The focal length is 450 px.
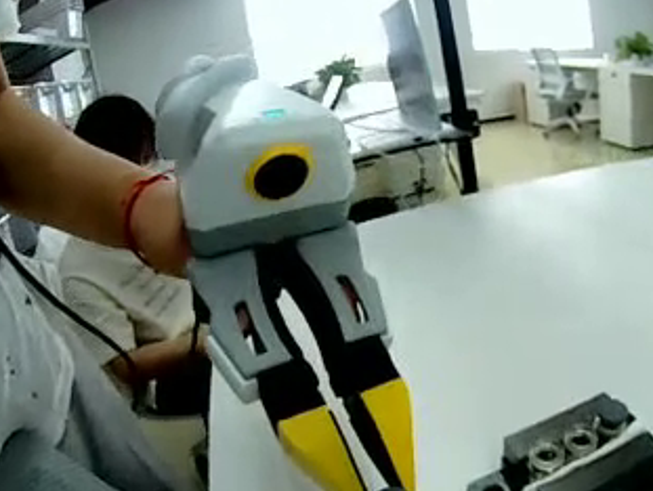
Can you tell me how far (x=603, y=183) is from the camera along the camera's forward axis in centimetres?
66.9

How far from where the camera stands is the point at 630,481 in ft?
0.585

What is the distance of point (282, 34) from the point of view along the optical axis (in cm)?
412.4

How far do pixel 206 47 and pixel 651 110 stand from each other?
13.852 feet

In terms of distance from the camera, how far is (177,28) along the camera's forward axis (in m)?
4.037

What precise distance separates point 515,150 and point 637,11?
2901 millimetres

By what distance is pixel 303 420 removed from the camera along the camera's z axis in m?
0.162

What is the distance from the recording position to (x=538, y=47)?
14.023 feet

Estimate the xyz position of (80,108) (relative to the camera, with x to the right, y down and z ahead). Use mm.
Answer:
(-1617, -926, 2485)

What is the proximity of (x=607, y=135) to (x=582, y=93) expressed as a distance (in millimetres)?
606

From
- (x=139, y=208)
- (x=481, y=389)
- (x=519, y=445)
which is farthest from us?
(x=481, y=389)

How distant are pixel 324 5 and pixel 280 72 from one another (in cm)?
81.3

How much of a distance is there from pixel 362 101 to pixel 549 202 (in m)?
2.298

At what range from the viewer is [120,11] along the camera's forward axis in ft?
12.847

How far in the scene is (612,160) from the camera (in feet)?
9.874

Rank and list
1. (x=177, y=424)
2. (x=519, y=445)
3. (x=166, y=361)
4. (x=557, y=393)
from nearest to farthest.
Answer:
(x=519, y=445) < (x=557, y=393) < (x=166, y=361) < (x=177, y=424)

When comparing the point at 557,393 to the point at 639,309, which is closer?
the point at 557,393

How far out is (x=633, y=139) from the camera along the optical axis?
312.0 cm

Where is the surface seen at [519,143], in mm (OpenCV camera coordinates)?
(1762, -1008, 3833)

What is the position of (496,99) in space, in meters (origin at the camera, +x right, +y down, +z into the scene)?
(1.825, -1.700, 4.570)

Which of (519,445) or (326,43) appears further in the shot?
(326,43)

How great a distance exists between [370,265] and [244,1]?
4.347m

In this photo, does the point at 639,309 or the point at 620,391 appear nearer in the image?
the point at 620,391
